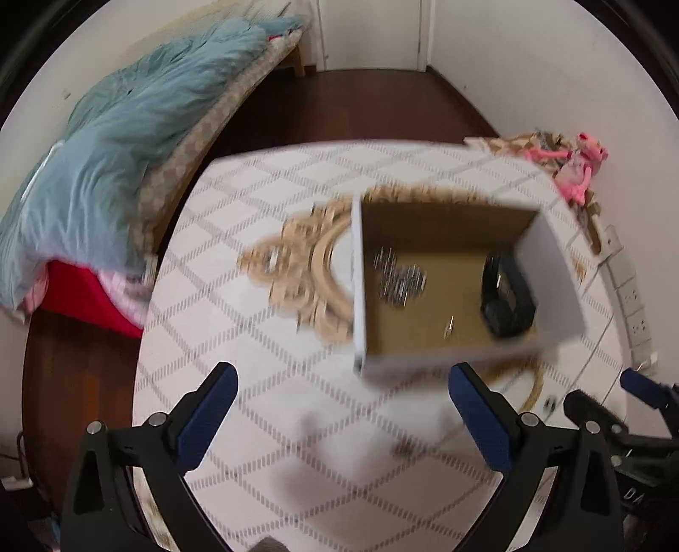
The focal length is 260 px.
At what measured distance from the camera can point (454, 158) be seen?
0.315 m

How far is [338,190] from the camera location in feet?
0.958

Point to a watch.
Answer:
(507, 297)

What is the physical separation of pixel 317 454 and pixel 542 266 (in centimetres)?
25.3

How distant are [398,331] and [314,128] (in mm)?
1286

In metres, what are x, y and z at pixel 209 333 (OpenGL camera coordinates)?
(-0.125, -0.043, -0.223)

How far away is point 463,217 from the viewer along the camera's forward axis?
0.662 feet

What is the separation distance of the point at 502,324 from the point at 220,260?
0.283m

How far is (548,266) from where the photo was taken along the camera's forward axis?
0.587 feet

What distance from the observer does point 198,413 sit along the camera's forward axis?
0.231 feet

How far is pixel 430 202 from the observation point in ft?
0.624

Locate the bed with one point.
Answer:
(106,170)

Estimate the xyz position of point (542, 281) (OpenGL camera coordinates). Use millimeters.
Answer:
(186, 7, -188)

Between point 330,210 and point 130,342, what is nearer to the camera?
point 330,210

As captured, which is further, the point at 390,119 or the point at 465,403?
the point at 390,119

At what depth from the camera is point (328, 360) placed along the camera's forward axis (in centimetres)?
20.8

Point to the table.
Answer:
[255, 425]

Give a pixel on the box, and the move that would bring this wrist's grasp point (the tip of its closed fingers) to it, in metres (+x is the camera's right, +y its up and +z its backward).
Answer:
(552, 272), offset (0.186, 0.049, -0.043)

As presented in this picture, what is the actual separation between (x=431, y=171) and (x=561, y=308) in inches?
9.10

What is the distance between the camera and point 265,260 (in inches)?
10.03

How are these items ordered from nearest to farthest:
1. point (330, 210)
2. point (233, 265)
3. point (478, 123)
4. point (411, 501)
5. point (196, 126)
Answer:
point (411, 501), point (233, 265), point (330, 210), point (196, 126), point (478, 123)
